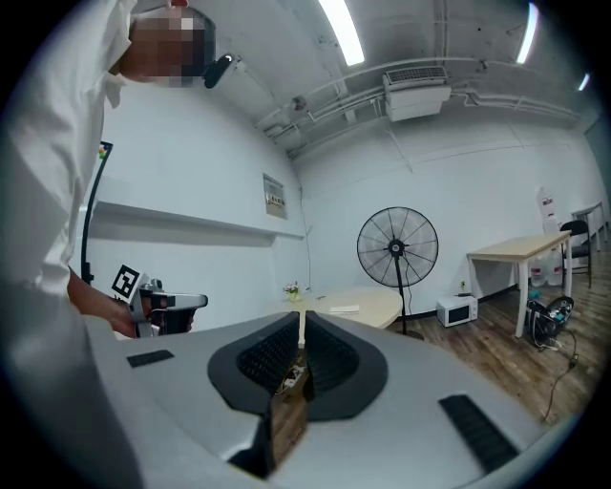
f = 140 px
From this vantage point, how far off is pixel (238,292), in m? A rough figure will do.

roughly 1.2 m

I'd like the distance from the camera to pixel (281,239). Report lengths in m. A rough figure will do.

roughly 1.9 m

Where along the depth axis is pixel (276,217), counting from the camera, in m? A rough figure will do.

roughly 1.8 m

